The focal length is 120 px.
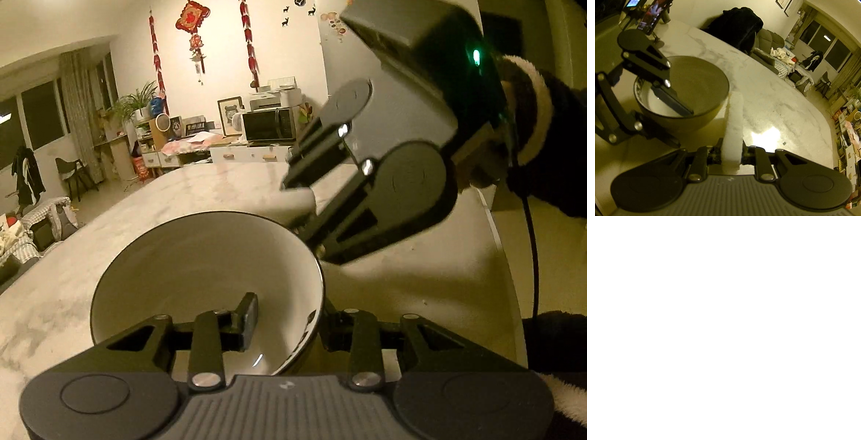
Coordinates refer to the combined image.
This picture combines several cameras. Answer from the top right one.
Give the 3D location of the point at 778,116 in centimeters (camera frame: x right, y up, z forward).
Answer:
(11.3, -1.4, 29.4)

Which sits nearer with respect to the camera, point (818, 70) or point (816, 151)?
point (816, 151)

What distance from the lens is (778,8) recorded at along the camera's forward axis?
5.425 ft

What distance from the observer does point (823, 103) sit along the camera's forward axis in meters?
3.129

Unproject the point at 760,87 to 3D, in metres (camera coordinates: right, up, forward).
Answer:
(0.080, 0.068, 0.348)

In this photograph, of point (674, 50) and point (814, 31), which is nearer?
point (674, 50)

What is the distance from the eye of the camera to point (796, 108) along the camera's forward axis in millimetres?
362

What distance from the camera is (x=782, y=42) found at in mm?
2670

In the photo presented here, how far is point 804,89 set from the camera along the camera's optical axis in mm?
2585

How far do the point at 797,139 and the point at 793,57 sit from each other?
3.142 metres

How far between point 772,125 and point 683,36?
450 mm

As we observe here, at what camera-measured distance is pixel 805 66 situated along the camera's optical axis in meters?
2.971

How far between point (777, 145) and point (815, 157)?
0.137 m

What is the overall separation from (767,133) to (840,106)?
4.144 meters

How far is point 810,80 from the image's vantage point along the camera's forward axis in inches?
98.75

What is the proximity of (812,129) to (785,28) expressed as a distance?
3.485 m

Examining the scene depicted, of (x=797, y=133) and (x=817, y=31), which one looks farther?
(x=817, y=31)

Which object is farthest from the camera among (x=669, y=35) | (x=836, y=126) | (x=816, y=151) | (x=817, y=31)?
(x=817, y=31)

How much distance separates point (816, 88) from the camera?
12.065 feet

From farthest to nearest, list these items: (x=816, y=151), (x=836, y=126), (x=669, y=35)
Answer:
1. (x=836, y=126)
2. (x=669, y=35)
3. (x=816, y=151)

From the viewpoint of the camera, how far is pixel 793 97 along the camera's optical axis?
1.329 ft

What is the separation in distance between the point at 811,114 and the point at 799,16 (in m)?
4.099

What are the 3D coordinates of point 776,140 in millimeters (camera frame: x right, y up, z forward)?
(88, -60, 237)
